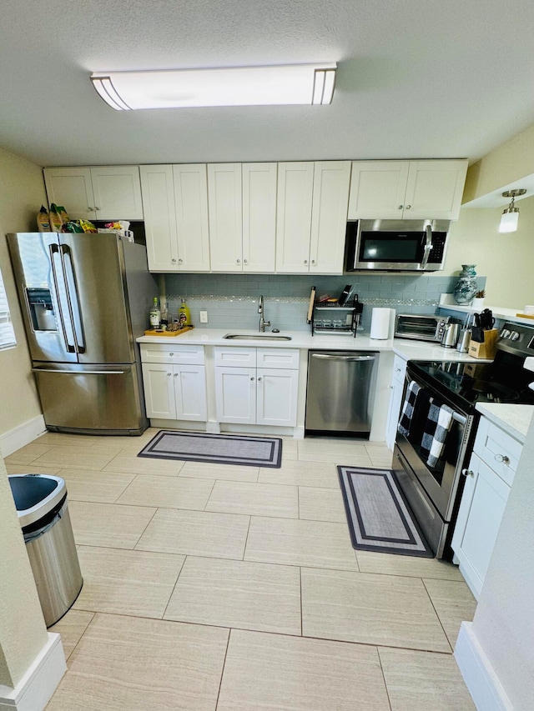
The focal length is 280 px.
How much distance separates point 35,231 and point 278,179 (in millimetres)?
2284

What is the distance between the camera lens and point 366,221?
2430 millimetres

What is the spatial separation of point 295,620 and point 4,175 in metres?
3.61

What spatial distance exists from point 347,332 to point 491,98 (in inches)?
70.3

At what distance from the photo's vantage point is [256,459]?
236 centimetres

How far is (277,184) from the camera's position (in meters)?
2.46

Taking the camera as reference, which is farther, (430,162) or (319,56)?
(430,162)

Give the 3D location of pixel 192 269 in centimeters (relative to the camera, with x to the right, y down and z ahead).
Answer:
(-72, -83, 271)

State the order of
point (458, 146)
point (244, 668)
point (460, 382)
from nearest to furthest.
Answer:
1. point (244, 668)
2. point (460, 382)
3. point (458, 146)

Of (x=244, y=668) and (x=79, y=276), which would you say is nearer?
(x=244, y=668)

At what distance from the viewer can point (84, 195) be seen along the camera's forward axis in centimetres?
262

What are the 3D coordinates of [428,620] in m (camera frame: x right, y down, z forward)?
(0.72, 1.18, 1.25)

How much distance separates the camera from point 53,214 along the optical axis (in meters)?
2.43

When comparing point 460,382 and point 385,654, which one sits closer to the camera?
point 385,654

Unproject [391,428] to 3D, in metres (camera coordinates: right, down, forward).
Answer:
(1.09, 0.64, 2.44)

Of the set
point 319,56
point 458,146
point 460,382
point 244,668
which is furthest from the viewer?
point 458,146

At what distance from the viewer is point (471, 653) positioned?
39.9 inches

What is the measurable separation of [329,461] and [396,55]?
8.23 ft

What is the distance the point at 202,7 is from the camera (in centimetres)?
106

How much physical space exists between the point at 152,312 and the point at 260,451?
168 cm

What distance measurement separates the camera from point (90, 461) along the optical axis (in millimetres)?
2311

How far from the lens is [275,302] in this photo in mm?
3004

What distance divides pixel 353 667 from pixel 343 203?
9.48 ft
